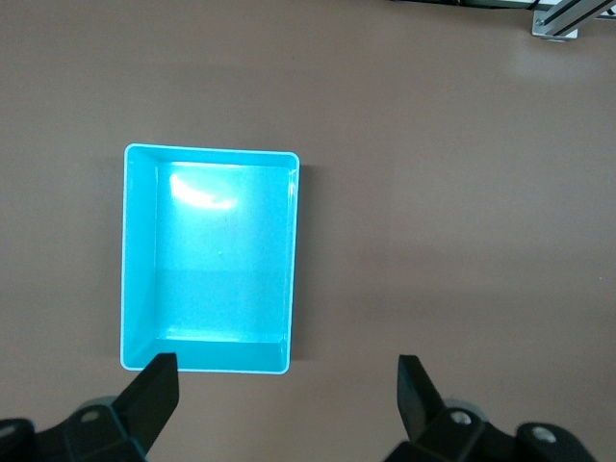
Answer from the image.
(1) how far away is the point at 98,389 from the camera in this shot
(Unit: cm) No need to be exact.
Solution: Approximately 63 centimetres.
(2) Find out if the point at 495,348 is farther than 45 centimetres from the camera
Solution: Yes
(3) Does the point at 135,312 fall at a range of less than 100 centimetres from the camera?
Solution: Yes
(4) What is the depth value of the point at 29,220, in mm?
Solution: Roughly 601 millimetres from the viewpoint.
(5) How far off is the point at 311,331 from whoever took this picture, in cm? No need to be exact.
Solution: The camera is 64 centimetres from the point at 311,331.
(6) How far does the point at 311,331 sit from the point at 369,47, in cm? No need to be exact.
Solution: 49 centimetres or so.
